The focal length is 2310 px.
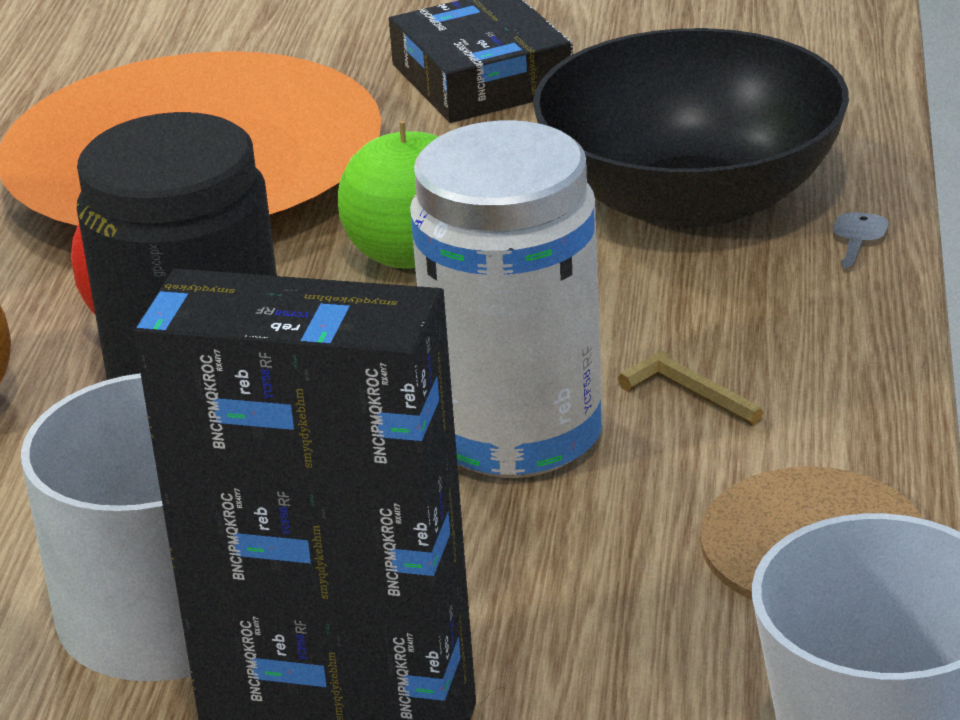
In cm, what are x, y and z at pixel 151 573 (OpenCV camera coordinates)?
(-11.6, 7.5, 81.4)

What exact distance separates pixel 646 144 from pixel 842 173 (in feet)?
0.321

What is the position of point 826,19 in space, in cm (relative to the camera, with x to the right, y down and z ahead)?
(19.1, -18.8, 127.2)

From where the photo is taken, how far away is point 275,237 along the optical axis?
1107mm

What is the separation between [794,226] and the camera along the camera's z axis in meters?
1.087

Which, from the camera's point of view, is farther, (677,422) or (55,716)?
(677,422)

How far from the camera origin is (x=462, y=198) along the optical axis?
33.99 inches

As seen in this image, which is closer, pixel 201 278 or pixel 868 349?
pixel 201 278

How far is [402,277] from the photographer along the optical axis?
106.9 centimetres

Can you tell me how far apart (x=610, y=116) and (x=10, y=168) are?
298 millimetres

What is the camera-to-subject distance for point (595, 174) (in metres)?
1.053

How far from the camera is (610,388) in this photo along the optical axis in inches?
38.69

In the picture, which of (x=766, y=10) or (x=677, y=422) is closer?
(x=677, y=422)

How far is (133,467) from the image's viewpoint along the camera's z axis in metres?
0.889

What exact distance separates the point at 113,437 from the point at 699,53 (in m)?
0.414

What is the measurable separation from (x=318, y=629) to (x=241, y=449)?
0.074 metres

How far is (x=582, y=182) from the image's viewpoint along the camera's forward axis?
0.880 m
